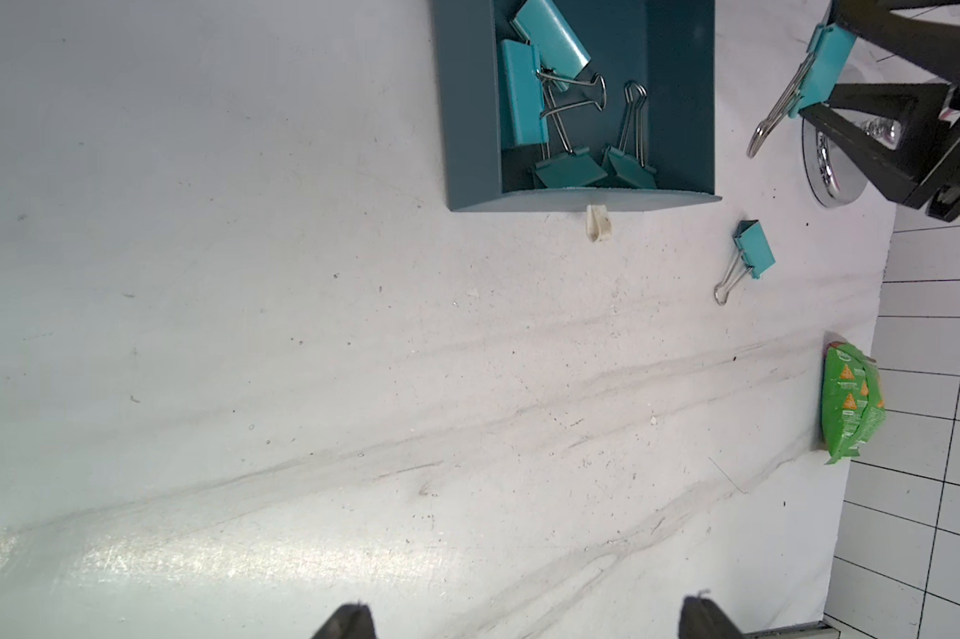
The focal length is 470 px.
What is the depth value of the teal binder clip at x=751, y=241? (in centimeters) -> approximately 47 centimeters
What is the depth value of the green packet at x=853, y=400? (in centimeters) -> approximately 59 centimeters
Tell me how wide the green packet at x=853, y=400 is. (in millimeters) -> approximately 84 millimeters
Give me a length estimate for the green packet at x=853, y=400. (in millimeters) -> approximately 134 millimeters
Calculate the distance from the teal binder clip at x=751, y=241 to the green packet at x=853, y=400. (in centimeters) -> approximately 27 centimeters
